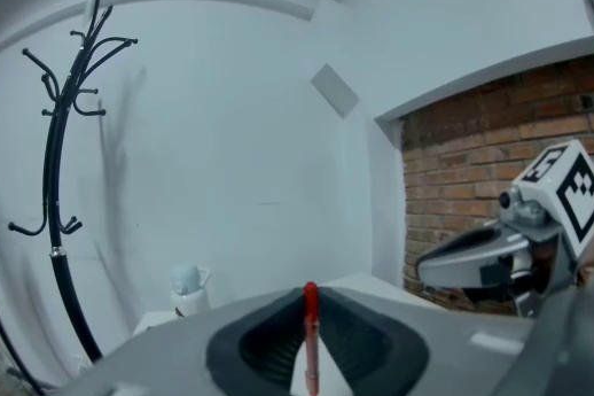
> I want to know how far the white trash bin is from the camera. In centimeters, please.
29.7cm
